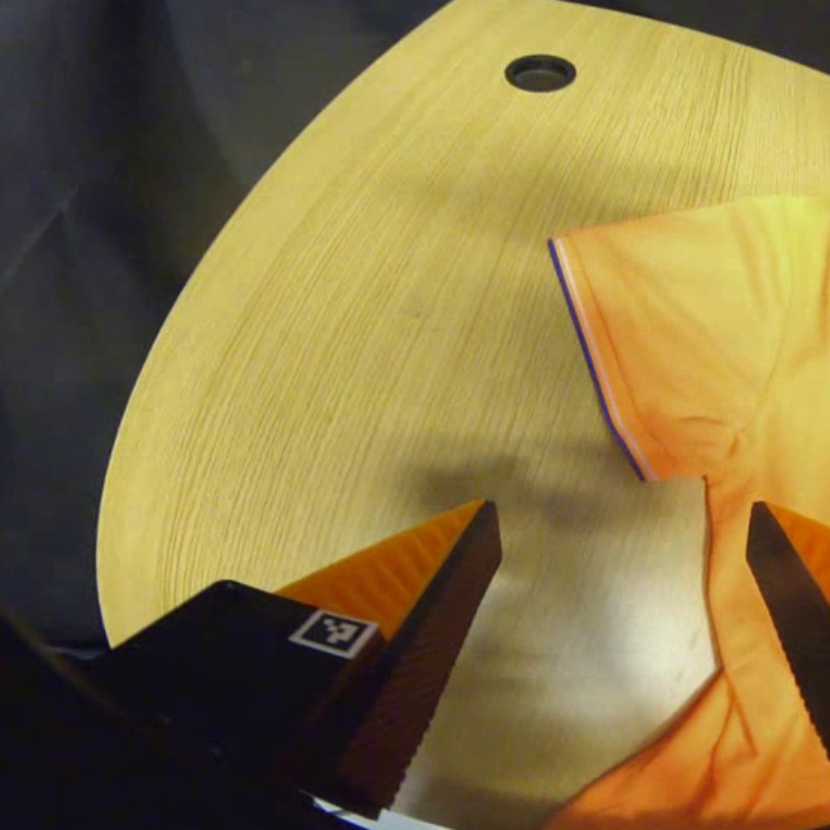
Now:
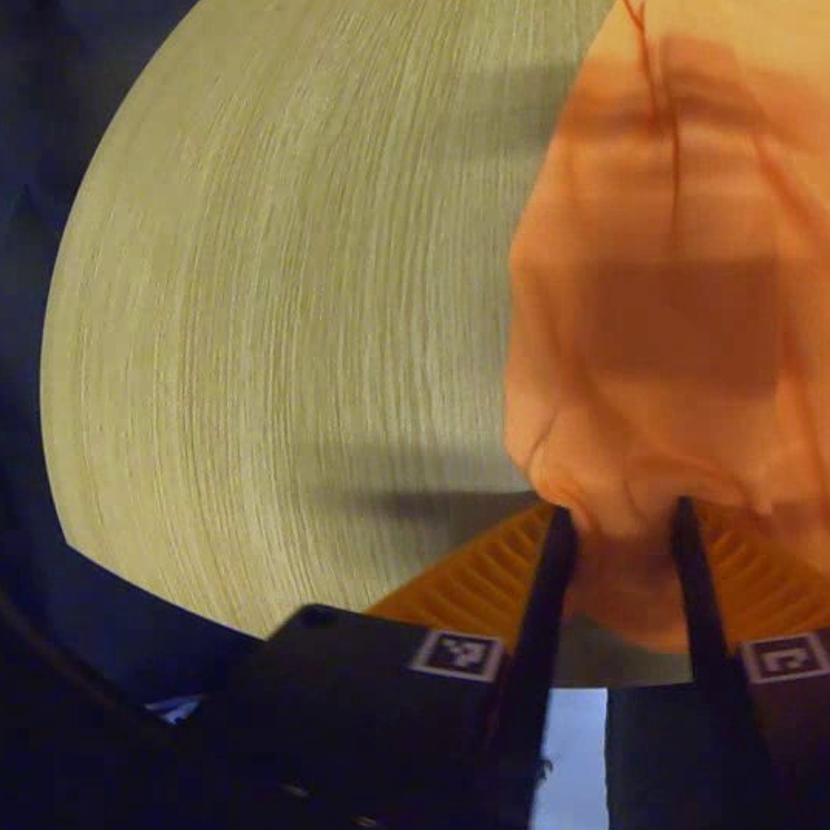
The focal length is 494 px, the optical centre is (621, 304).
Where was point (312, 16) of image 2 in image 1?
[456, 403]
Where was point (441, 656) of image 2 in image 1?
on the gripper
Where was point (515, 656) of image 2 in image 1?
on the gripper
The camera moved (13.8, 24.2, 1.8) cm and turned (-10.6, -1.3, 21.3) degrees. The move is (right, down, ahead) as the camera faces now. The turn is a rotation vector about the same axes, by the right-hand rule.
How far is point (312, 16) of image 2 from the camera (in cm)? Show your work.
Same point in image 1: (456, 403)
Lens distortion: too large to triangulate
Estimated depth: about 21.3 cm
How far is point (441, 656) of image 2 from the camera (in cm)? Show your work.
Same point in image 1: it moves with the camera, so can't triangulate
Estimated depth: about 6.0 cm
